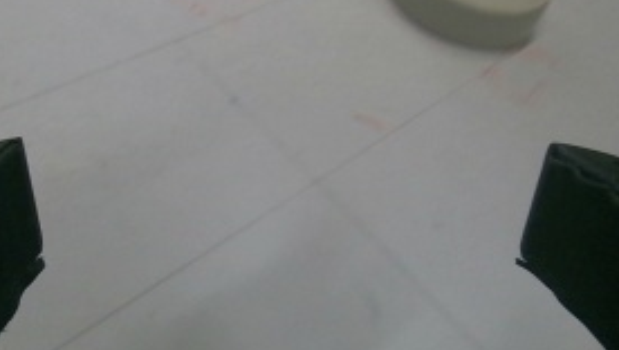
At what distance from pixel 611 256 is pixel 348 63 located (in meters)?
0.169

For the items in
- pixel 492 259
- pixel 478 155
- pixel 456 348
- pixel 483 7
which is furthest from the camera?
pixel 483 7

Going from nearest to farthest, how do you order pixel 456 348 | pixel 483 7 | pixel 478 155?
pixel 456 348 < pixel 478 155 < pixel 483 7

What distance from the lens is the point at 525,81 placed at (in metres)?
0.251

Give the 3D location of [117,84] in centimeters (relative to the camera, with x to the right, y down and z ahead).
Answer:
(-7.8, -3.7, 19.1)

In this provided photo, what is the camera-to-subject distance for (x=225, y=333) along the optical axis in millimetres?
143

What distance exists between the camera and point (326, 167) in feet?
0.626

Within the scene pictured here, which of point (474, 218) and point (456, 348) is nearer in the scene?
point (456, 348)

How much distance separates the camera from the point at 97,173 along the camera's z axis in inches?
6.45

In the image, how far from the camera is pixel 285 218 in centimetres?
17.2

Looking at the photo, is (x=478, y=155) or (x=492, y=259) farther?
(x=478, y=155)

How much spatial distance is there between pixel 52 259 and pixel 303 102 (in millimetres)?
116

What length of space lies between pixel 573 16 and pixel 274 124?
200mm

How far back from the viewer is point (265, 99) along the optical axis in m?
0.205

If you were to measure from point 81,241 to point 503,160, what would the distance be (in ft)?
0.557

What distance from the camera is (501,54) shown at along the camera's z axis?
0.260m

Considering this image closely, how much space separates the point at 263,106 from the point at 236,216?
55 mm

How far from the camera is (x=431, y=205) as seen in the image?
0.630ft

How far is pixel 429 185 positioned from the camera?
198mm

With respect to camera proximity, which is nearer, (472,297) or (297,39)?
(472,297)

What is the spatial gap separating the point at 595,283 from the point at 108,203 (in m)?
0.137

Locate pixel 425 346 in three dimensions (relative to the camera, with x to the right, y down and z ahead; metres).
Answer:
(0.036, 0.055, 0.157)

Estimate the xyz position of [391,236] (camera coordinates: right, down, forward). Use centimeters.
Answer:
(2.9, 2.2, 17.9)
